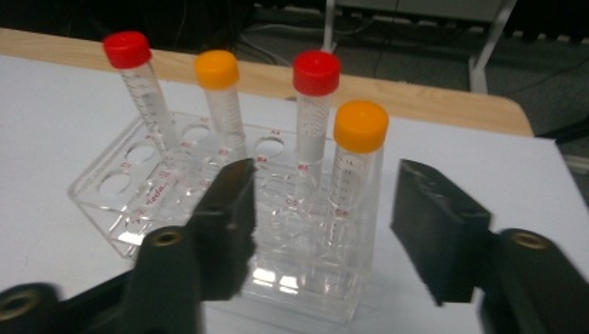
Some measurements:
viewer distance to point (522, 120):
33.8 centimeters
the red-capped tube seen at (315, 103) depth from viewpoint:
14.1 centimeters
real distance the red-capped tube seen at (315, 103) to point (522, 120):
31.2 centimeters
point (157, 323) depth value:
4.5 centimeters
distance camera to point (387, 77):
147.7 centimeters
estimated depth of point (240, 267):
7.8 centimeters
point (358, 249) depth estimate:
13.5 centimeters
